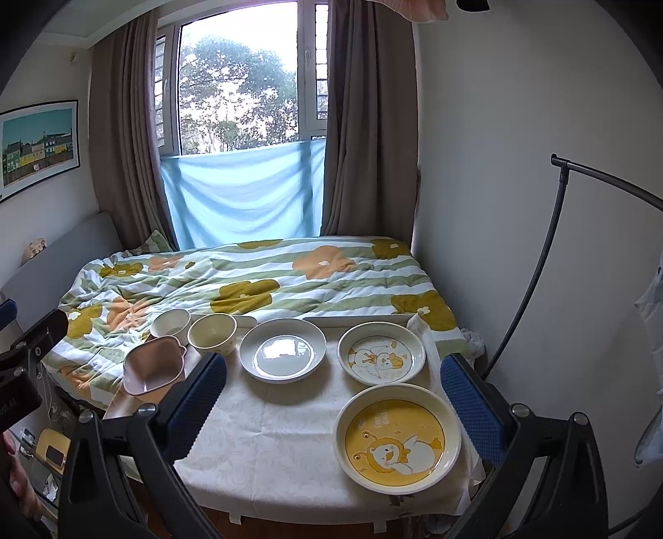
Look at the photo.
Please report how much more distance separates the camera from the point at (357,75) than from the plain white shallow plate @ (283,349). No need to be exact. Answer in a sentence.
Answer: Subtracting the depth of the plain white shallow plate @ (283,349) from that of the point at (357,75) gives 532 millimeters.
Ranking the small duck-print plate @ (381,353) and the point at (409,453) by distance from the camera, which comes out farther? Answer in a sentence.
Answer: Comparing the small duck-print plate @ (381,353) with the point at (409,453), the object at greater depth is the small duck-print plate @ (381,353).
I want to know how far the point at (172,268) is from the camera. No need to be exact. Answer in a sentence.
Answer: The estimated depth of the point at (172,268) from the camera is 1162 millimeters.
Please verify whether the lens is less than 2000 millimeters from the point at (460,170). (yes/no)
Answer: yes
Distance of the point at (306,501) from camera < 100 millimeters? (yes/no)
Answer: no
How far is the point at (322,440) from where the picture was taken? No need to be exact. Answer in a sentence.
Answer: From the viewpoint of this photo, the point at (322,440) is 339 millimeters away.
